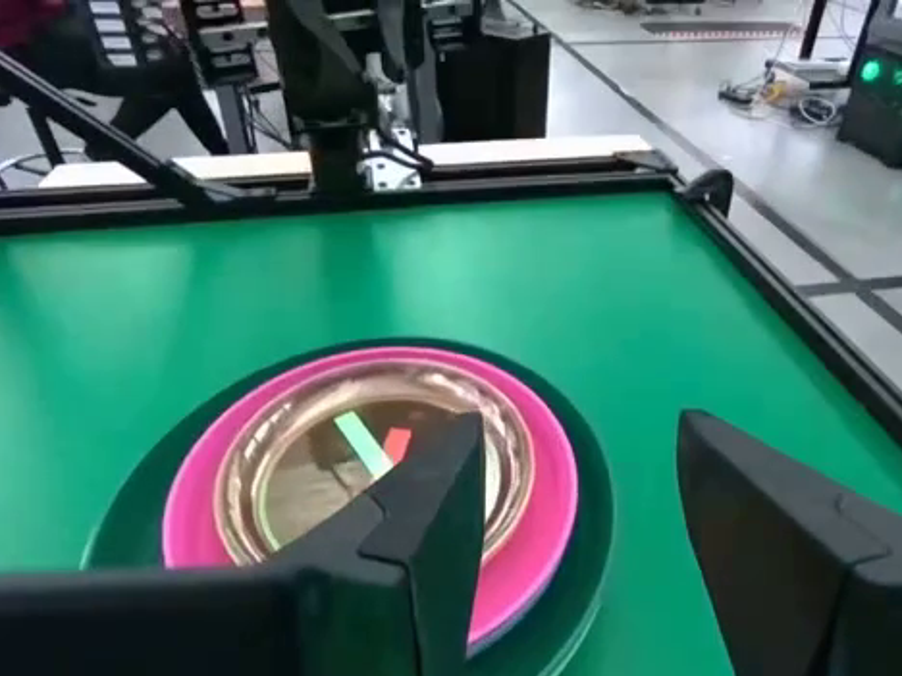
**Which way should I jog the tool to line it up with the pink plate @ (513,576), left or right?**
left

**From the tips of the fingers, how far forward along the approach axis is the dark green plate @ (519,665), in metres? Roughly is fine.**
0.08 metres

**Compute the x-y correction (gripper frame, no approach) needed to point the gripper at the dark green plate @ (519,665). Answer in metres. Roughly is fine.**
left: 0.01 metres, down: 0.14 metres

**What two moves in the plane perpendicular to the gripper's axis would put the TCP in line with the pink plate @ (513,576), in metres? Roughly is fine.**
left: 0.01 metres, down: 0.12 metres

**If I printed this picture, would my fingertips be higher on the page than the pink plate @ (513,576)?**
yes

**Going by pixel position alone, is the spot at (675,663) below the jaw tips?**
yes

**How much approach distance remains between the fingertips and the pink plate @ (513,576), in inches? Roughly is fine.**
5 inches

